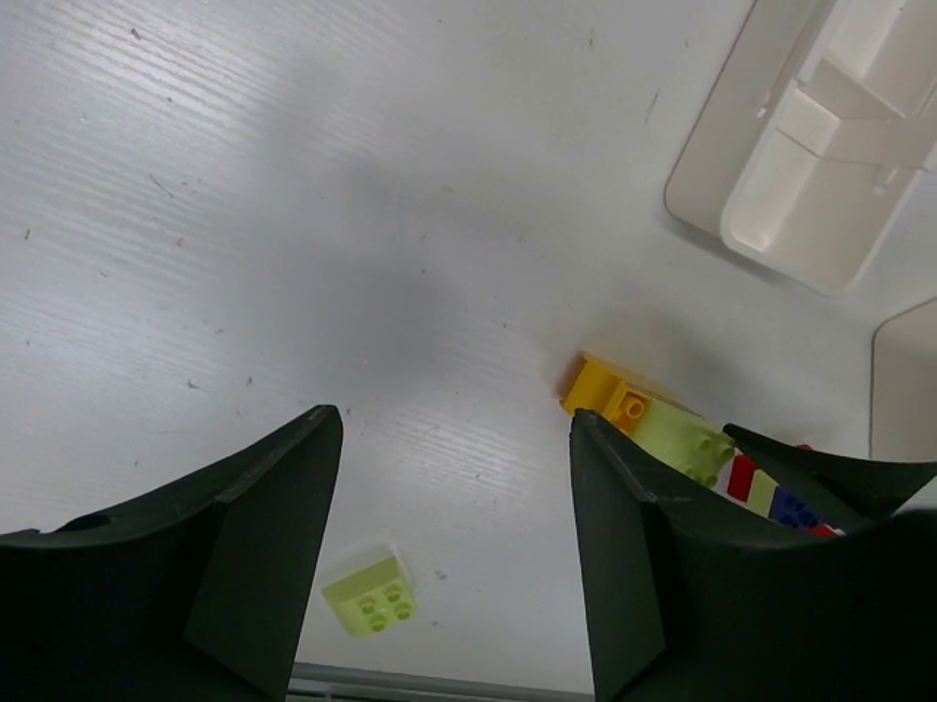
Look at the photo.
Straight-line check: does the lime green lego at pixel <372, 600> lie more than 9.2 centimeters from the fingertips? (Y/N)
Y
Relative to the narrow white container at pixel <811, 142>, is the lime green lego at pixel <372, 600> on the left or the right in the image?
left
To get to the narrow white container at pixel <811, 142>, what vertical direction in the photo does the lime green lego at pixel <372, 600> need to move in?
up
